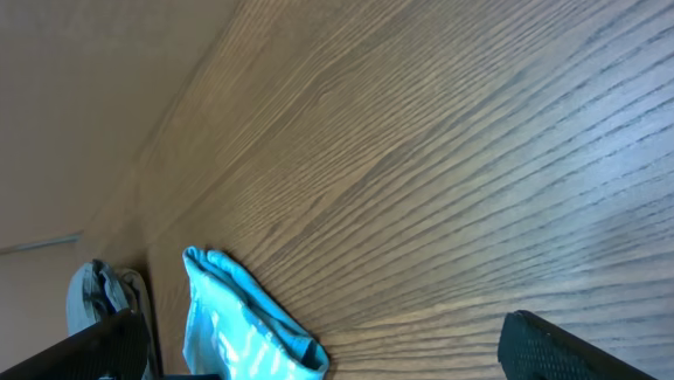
<question>Measure how far pixel (373, 34) and pixel (287, 365) are from each other. (in inches)</question>
<answer>12 inches</answer>
<question>Measure how far pixel (133, 61) and pixel (273, 257) are from each other. (in inches)</question>
<answer>12 inches</answer>
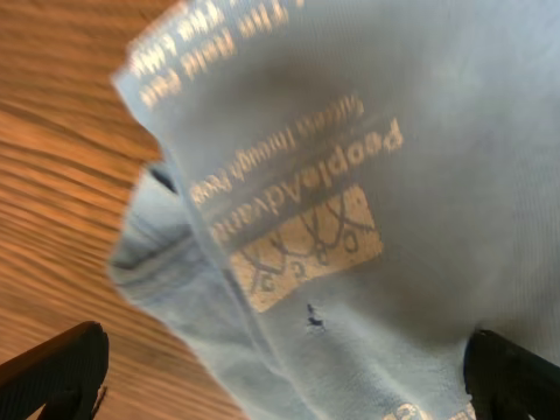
<question>Measure how far pixel (85, 155) and pixel (89, 354) are from each other. (in inches)</question>
<answer>3 inches</answer>
<question>Measure how far pixel (456, 274) and pixel (97, 152) are from each other. (in inches)</question>
<answer>5 inches</answer>
